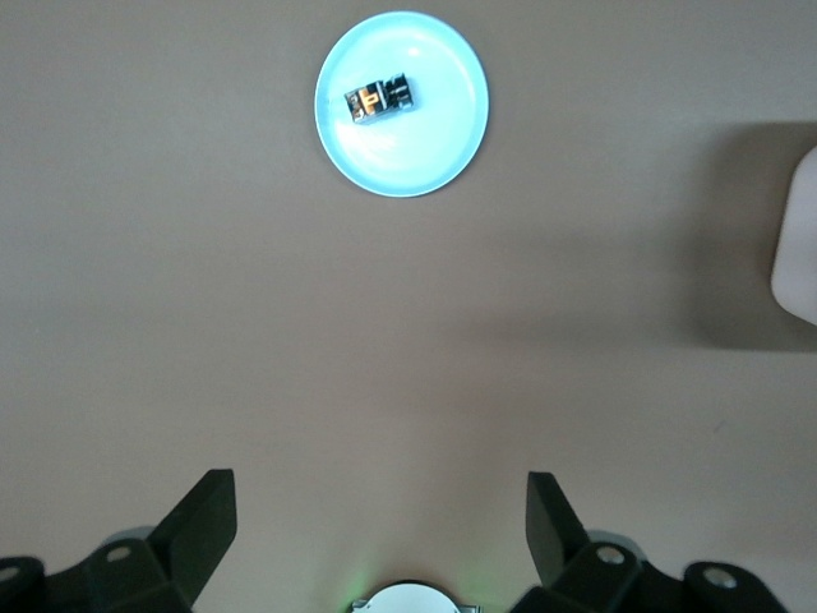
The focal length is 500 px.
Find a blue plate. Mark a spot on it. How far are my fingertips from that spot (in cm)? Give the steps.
Where the fingertips would meet: pixel (381, 499), depth ≈ 16.4 cm
Blue plate: pixel (404, 153), depth ≈ 55.1 cm
Forward = object depth − fingertip depth = 55.1 − 16.4 = 38.7 cm
Right of the fingertips ≈ 0.1 cm
Down from the fingertips ≈ -23.8 cm
Total distance = √(forward² + right² + down²) = √(38.7² + 0.1² + (-23.8)²) = 45.4 cm
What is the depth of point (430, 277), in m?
0.59
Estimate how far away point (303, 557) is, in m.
0.70
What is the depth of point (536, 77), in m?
0.53
